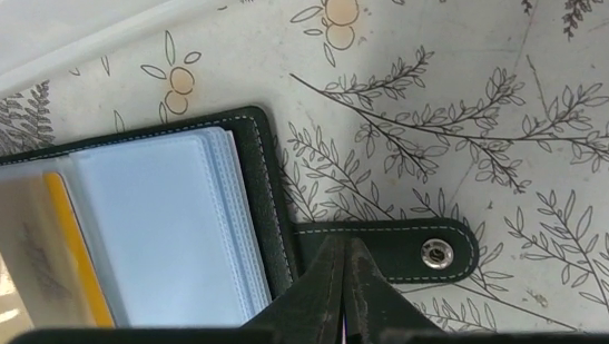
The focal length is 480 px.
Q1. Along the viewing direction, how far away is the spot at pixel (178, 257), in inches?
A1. 6.7 inches

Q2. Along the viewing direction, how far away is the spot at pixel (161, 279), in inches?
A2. 6.9 inches

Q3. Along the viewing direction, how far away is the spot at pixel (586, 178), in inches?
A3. 4.9 inches

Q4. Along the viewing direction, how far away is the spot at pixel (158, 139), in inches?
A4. 6.4 inches

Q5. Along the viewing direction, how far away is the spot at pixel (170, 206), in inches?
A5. 6.5 inches

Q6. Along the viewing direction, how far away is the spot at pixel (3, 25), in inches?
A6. 5.3 inches

